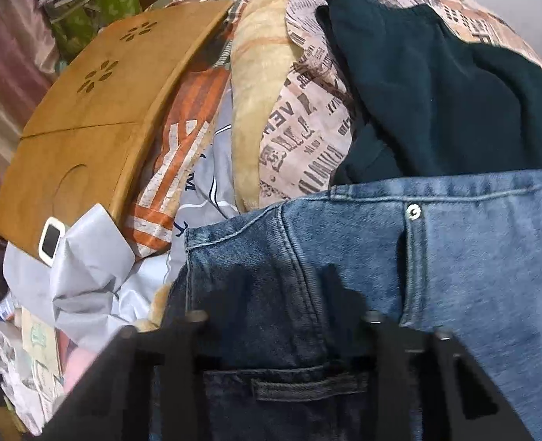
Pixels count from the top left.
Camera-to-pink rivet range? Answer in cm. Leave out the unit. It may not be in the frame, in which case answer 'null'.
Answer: null
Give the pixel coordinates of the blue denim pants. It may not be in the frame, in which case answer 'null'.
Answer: (479, 257)
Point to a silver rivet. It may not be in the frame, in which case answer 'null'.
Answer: (414, 212)
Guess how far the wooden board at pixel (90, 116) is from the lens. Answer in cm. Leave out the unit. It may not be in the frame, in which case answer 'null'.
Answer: 21.1
